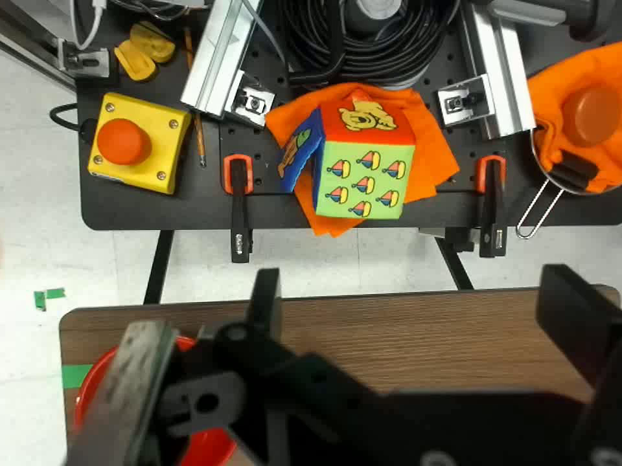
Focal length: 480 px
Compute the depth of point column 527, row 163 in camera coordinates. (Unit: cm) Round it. 50 cm.
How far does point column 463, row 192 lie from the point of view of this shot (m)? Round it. Depth: 0.50 m.
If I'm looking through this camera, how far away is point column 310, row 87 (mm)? Somewhere near 480 mm.
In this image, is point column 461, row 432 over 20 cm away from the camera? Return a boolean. false
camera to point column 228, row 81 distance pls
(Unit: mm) It's about 451 mm away.
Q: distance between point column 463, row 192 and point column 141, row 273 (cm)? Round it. Best guess: 91 cm.
